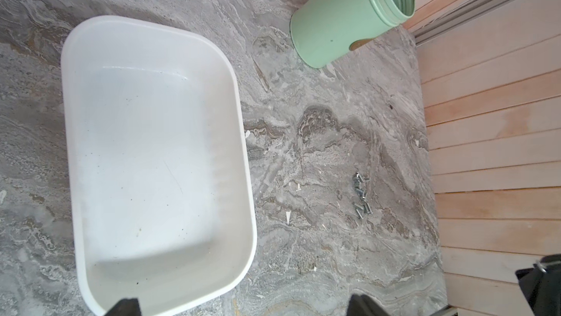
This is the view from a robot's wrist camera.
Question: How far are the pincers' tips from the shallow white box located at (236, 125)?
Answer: About 20.6 centimeters.

